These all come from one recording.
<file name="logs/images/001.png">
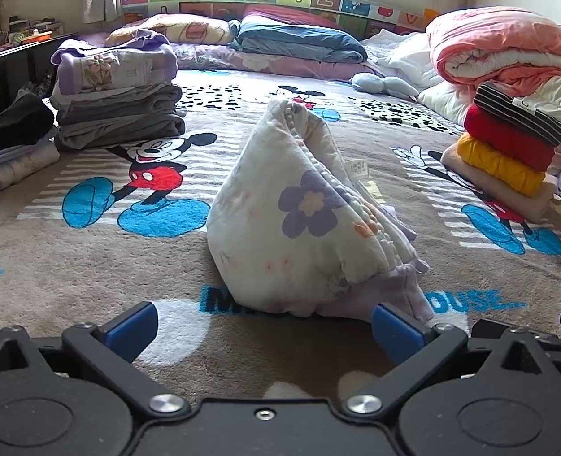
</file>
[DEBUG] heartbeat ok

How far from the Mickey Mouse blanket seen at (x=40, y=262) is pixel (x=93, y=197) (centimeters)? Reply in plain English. 14.1 centimetres
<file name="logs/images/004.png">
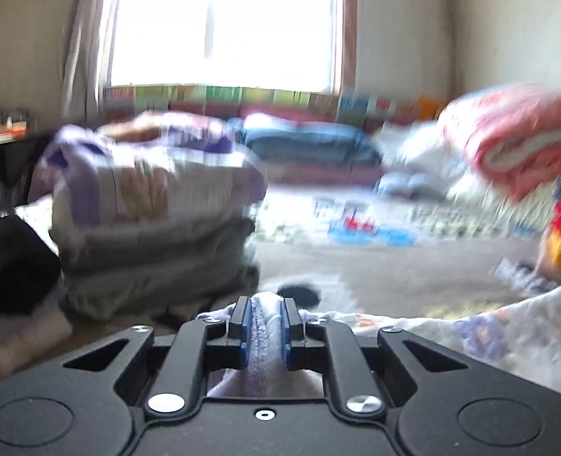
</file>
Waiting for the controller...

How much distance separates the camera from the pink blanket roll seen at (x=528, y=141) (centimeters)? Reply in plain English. I'd estimate 82.5 centimetres.
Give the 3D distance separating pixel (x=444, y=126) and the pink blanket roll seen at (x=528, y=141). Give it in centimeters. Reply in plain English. It comes to 44.9 centimetres.
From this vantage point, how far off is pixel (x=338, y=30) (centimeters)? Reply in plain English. That's 162.7 centimetres.
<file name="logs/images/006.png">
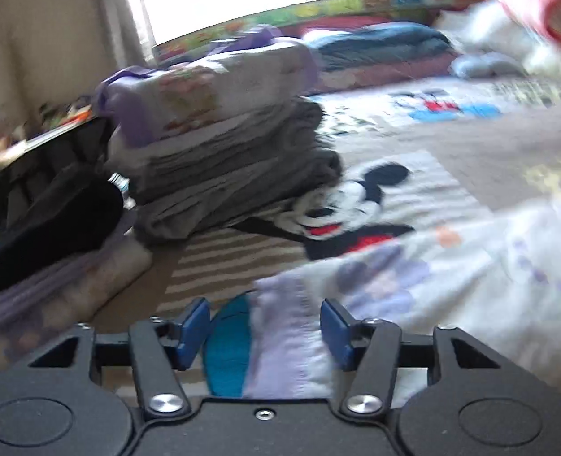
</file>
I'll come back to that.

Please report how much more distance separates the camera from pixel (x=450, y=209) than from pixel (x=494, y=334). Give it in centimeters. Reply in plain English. It's 14.1 centimetres farther away.
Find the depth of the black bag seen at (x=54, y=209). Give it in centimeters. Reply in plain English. It's 25.8 centimetres away.
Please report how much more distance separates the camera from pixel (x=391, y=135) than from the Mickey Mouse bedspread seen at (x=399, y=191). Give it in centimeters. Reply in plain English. Roughly 17.6 centimetres farther from the camera.
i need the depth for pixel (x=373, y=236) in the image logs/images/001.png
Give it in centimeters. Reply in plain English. 22.4 centimetres from the camera.
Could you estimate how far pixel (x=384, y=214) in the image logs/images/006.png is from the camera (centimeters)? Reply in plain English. It's 29.8 centimetres away.
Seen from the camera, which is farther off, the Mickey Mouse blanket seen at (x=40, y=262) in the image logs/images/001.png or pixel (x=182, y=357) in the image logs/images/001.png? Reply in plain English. It would be the Mickey Mouse blanket seen at (x=40, y=262) in the image logs/images/001.png.
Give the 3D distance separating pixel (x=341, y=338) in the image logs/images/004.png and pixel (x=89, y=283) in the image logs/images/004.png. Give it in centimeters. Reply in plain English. They're about 32.0 centimetres apart.
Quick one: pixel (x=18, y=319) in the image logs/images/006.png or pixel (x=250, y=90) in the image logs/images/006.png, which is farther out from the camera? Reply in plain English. Pixel (x=250, y=90) in the image logs/images/006.png is further away.
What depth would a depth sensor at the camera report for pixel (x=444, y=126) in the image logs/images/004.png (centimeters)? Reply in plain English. I'd say 123.4 centimetres.
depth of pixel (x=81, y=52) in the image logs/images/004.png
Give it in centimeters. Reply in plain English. Close to 123.5 centimetres.
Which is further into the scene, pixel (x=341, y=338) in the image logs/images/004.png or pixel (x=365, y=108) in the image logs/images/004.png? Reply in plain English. My answer is pixel (x=365, y=108) in the image logs/images/004.png.
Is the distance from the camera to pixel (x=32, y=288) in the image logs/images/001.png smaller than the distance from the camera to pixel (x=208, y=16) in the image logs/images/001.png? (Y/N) Y
